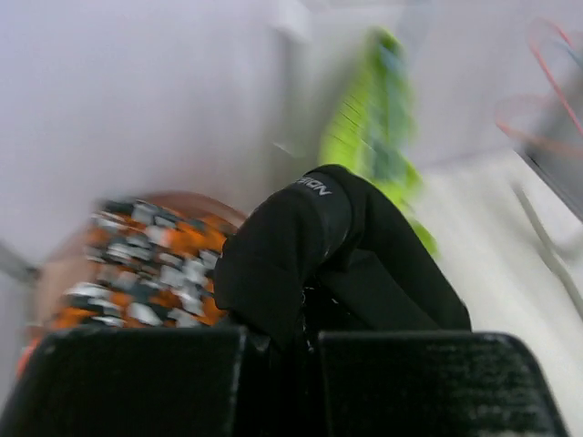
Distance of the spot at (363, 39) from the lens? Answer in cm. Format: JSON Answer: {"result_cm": 52}
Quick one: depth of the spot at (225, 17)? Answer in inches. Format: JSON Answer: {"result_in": 18}
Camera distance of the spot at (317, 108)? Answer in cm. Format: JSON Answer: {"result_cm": 60}
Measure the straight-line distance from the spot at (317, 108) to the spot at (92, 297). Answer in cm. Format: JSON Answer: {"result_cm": 46}
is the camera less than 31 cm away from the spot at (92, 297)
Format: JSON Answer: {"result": false}
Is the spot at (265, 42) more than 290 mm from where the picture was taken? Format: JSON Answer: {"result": true}
